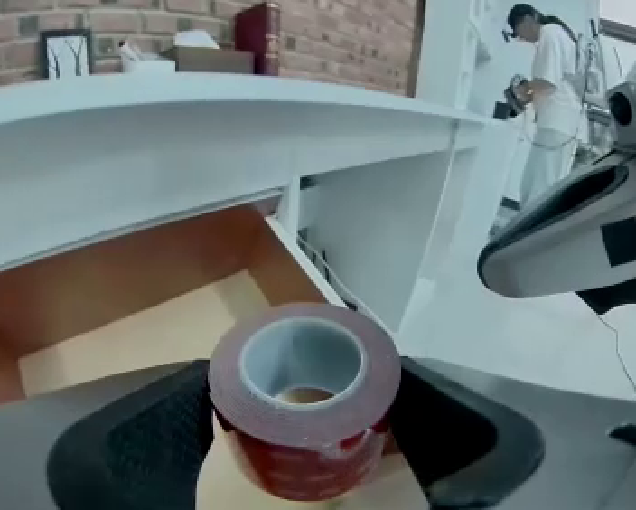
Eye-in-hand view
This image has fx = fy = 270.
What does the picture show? A gripper holds a roll of tape over an open drawer in a white desk, with a brick wall behind and a person standing in the background.
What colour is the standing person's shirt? The person's shirt is white.
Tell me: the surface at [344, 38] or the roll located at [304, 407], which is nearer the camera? the roll located at [304, 407]
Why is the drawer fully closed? The drawer isn't closed; it is pulled open.
